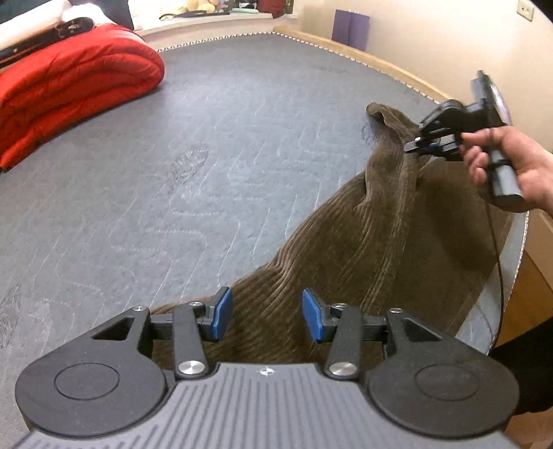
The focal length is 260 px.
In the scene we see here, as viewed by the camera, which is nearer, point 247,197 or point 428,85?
point 247,197

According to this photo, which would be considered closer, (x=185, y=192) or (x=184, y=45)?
(x=185, y=192)

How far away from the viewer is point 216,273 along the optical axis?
325 mm

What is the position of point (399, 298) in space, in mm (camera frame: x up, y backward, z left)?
(-86, -300, -170)

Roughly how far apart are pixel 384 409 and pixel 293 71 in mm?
978

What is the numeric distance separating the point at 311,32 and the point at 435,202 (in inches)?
61.90

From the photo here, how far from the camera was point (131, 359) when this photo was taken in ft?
0.195

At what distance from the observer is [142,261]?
32.7 cm

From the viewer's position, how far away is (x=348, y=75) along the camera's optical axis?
834 millimetres

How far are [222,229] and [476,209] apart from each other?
1.662 ft

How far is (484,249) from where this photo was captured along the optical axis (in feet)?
1.187

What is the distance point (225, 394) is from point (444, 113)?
38.2 cm

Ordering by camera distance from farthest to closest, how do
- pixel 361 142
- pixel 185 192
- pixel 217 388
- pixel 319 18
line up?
pixel 319 18 → pixel 361 142 → pixel 185 192 → pixel 217 388

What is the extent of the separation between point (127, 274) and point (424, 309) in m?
0.408

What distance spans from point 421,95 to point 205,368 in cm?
117.1

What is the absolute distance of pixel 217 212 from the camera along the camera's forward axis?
15.20 inches

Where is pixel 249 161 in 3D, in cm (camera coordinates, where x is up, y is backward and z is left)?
(13.0, -46.4, 3.5)

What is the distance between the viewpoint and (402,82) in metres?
0.882

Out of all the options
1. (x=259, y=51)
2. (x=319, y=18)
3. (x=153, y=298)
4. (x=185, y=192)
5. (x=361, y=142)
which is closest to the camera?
(x=153, y=298)

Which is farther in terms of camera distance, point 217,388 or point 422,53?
point 422,53

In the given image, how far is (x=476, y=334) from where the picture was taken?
278 mm

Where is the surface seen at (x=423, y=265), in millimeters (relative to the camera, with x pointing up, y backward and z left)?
(-49, -334, -230)

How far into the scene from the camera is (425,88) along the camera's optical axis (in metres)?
0.807
